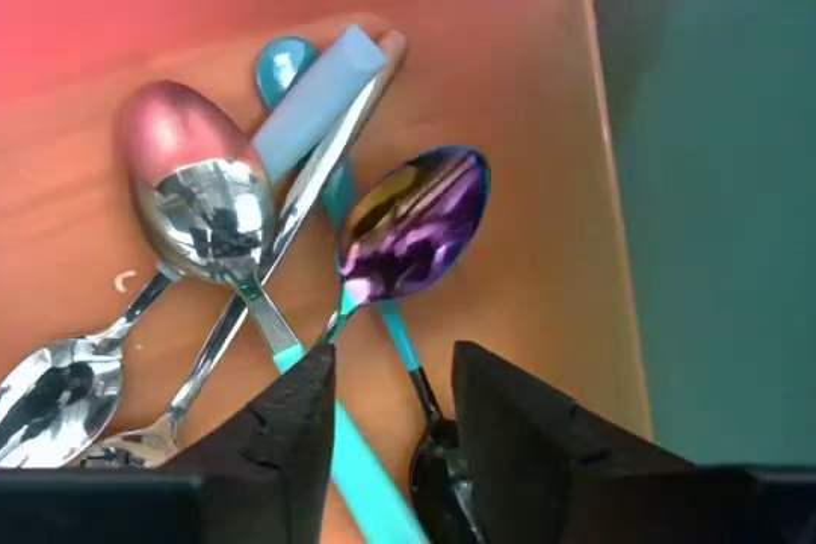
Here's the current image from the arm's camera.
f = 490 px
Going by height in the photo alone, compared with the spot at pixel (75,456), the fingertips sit higher.
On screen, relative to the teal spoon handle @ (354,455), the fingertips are higher.
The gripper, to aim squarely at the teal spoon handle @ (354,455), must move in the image down.
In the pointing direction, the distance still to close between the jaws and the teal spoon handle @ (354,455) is 0.042 metres.
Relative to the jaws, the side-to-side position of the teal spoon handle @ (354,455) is 0.009 metres left.
